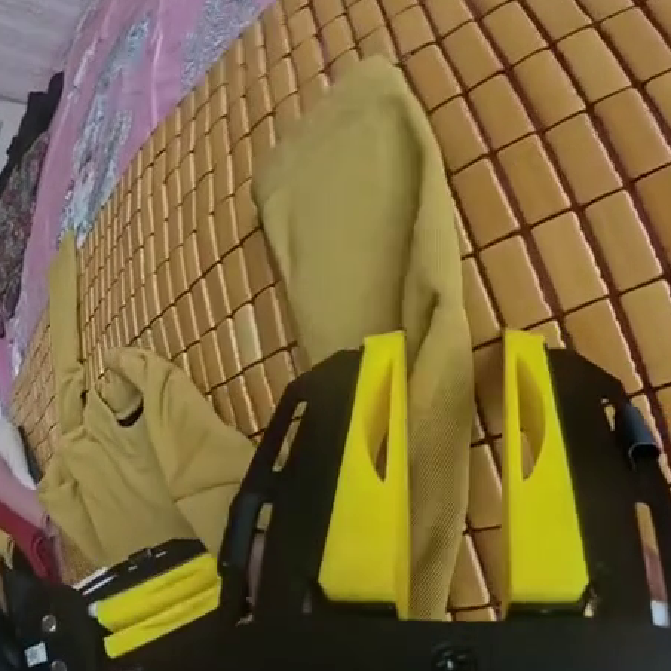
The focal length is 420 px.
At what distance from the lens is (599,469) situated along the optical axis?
0.214ft

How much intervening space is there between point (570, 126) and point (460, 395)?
117 mm

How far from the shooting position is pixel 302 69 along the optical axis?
0.24m

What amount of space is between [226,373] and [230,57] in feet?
0.80

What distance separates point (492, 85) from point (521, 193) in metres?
0.06

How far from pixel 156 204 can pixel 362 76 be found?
0.23 meters

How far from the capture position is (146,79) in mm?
419

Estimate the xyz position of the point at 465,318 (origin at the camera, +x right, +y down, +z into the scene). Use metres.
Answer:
(0.050, -0.007, 0.157)

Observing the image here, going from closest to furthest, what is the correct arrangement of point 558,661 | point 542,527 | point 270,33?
point 558,661 < point 542,527 < point 270,33

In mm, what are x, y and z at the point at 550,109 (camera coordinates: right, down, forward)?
(82, -94, 139)

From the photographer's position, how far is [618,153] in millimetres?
121

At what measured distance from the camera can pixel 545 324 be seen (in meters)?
0.14

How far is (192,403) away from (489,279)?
0.21 m

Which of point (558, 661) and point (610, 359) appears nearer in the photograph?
point (558, 661)

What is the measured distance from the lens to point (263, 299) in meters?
0.24

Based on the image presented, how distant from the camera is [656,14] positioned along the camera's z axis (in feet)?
0.34

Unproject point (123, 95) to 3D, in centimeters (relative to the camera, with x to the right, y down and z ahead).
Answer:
(-29.0, -29.6, 46.9)

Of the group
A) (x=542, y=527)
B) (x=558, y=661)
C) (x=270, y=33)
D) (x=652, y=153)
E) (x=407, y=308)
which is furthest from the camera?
(x=270, y=33)

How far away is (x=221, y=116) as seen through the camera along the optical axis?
0.29 meters

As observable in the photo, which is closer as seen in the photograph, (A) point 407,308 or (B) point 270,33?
(A) point 407,308

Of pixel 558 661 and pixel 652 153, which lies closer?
pixel 558 661

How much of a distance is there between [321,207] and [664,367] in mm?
172

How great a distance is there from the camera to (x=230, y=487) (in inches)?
9.84
